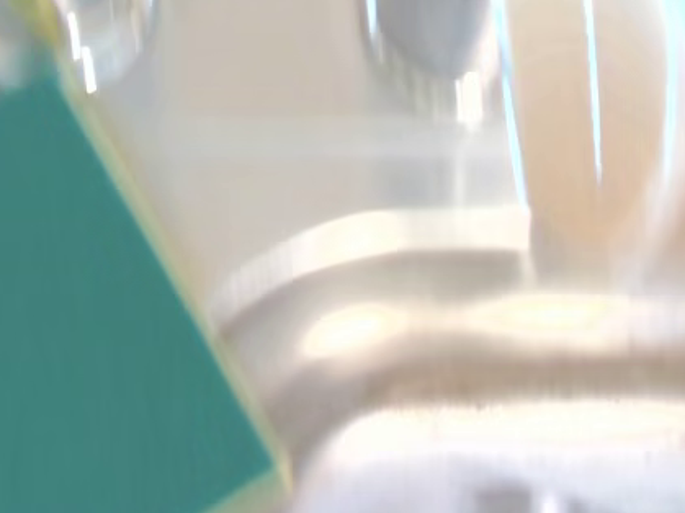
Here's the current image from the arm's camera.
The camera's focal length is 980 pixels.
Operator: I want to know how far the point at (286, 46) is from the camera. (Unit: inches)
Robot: The camera is separated from the point at (286, 46) by 17.7 in.
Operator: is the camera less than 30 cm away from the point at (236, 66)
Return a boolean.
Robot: false
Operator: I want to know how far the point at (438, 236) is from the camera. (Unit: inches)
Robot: Looking through the camera, the point at (438, 236) is about 17.0 in away.
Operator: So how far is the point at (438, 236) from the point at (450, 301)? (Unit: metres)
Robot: Between the point at (438, 236) and the point at (450, 301), the distance is 0.030 m.
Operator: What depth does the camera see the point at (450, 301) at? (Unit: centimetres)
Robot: The distance between the lens and the point at (450, 301) is 42.7 cm.
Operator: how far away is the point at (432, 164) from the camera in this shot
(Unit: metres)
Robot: In camera coordinates, the point at (432, 164) has a depth of 0.439 m.
